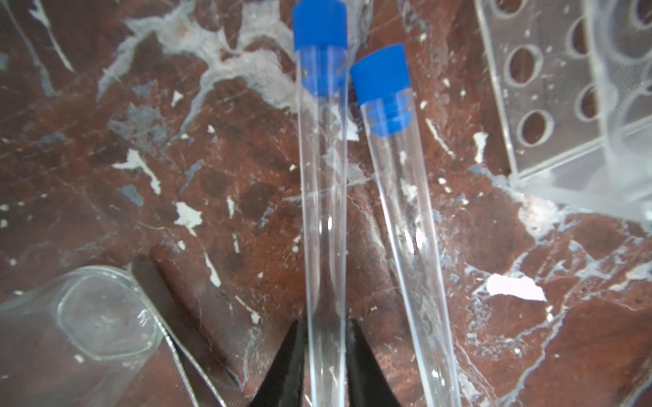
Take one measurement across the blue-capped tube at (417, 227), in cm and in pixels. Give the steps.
Physical size ≈ 1.8 cm
Edge pixels: (389, 234), (434, 224)
Apparent size = √((434 − 389)² + (234 − 224)²) = 46 px
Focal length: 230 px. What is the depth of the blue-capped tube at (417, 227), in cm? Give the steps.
Distance = focal length × physical size / apparent size = 230 × 1.8 / 46 = 9.0 cm
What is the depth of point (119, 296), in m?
0.091
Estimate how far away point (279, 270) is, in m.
0.090
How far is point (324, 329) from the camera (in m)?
0.093
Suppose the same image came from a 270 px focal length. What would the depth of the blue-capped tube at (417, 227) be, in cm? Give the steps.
Distance = focal length × physical size / apparent size = 270 × 1.8 / 46 = 10.6 cm
